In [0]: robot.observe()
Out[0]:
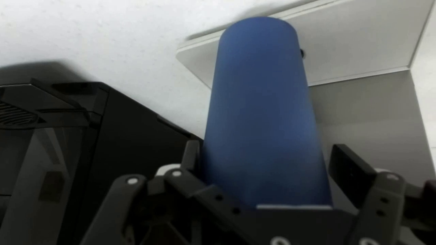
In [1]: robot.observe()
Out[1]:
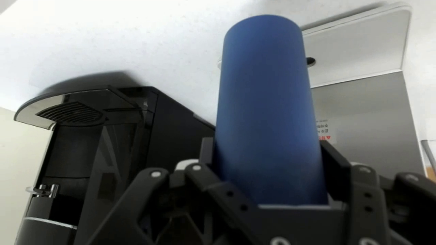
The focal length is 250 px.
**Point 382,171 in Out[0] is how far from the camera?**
4.8 inches

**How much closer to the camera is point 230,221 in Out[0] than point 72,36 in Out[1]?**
8.0 inches

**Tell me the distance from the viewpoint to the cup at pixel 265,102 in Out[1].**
5.3 inches

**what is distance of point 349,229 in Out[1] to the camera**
3.0 inches

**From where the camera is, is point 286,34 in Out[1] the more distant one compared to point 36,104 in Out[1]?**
No

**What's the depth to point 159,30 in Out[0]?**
8.4 inches

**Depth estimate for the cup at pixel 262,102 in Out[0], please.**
5.3 inches

